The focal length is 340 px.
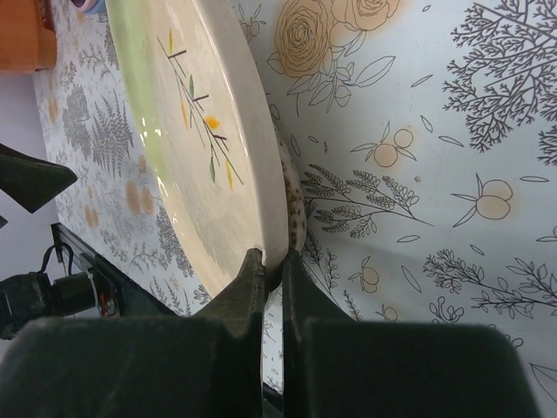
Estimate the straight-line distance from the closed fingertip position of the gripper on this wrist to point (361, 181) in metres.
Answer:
0.06

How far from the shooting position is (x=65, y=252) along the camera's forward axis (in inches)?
28.91

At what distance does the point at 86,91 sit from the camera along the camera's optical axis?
43.8 cm

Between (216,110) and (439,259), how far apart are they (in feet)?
0.37

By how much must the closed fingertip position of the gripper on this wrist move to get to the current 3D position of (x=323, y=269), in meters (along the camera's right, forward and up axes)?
(0.027, 0.044, -0.013)

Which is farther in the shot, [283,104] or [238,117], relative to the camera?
[283,104]

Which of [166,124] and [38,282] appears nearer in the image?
[166,124]

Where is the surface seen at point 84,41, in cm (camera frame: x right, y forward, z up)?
(-23.4, 40.8, 20.7)

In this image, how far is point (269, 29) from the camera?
188 mm

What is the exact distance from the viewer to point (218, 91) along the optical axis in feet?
0.44

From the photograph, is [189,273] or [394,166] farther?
[189,273]

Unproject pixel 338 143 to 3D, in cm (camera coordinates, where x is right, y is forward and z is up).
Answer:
(3.0, 16.9, 3.4)

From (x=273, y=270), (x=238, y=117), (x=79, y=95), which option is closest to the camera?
(x=238, y=117)

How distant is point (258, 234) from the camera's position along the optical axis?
115 mm

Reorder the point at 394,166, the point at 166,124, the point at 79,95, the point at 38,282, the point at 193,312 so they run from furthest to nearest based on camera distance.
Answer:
the point at 38,282 → the point at 79,95 → the point at 193,312 → the point at 166,124 → the point at 394,166

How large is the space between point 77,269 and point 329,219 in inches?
26.35

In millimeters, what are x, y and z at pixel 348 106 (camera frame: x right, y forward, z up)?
(33, 161, 50)

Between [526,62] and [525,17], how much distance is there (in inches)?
0.53

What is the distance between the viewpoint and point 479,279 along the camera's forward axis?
13.3 cm

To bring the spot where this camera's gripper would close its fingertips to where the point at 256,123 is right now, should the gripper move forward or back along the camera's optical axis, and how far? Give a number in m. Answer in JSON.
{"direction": "back", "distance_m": 0.048}

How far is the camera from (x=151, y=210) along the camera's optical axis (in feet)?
1.17

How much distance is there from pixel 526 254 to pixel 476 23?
8.3 centimetres

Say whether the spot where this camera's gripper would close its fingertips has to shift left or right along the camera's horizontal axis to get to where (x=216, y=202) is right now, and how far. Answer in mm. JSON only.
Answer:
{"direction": "left", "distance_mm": 32}

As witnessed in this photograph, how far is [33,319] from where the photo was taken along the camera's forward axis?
0.47m

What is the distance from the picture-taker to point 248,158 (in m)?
0.10

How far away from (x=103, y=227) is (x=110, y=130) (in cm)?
16.7

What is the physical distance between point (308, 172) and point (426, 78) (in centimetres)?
7.5
